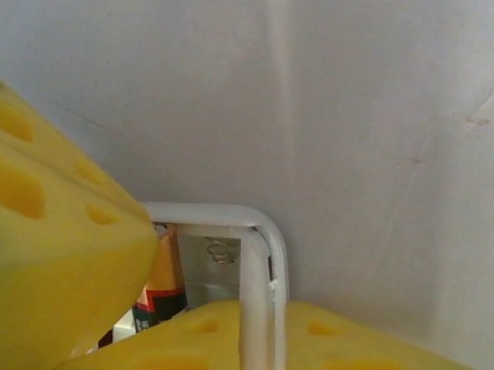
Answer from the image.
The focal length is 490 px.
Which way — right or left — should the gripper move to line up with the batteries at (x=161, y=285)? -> Left.
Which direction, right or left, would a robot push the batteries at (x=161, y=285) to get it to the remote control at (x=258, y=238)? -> Right.
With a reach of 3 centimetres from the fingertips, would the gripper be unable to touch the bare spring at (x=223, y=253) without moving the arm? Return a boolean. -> False
